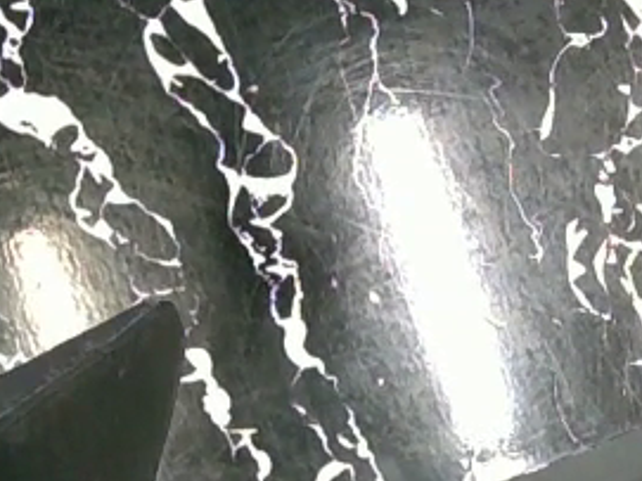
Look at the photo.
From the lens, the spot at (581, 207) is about 33.4 cm away.
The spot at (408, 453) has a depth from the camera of 33.5 cm.
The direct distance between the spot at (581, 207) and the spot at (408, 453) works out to 11.0 cm.
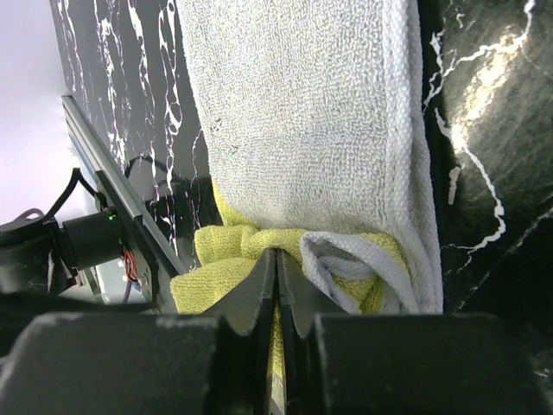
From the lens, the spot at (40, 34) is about 50.2 cm away.
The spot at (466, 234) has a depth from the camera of 9.7 cm.
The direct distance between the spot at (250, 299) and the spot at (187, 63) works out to 14.6 cm.
